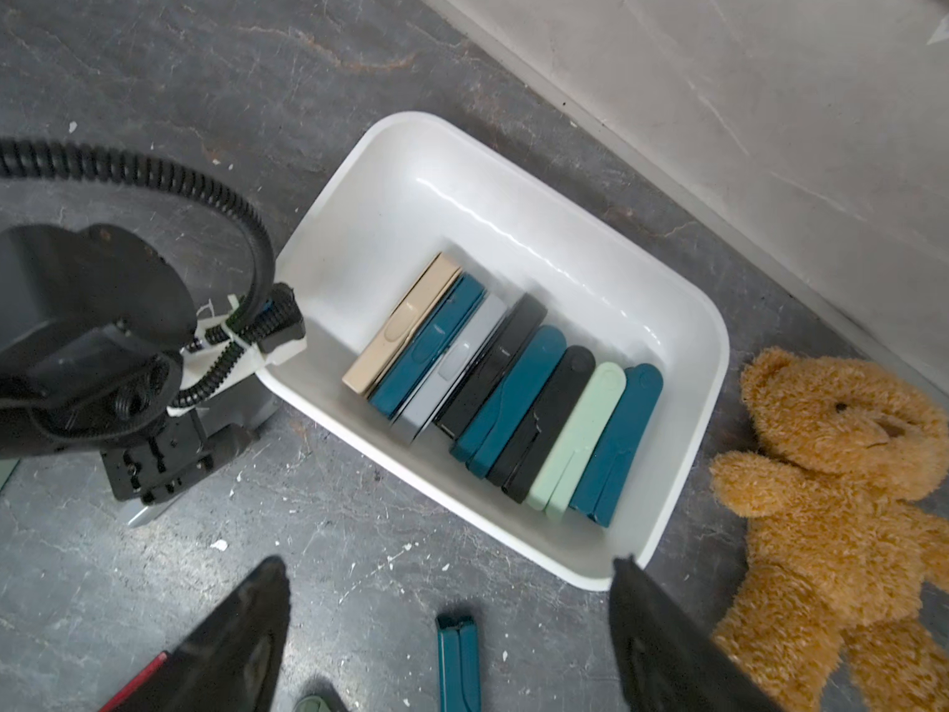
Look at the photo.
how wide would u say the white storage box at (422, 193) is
24.6 centimetres
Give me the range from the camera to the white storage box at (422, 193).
39.8 centimetres
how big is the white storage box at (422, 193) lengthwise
34.9 centimetres
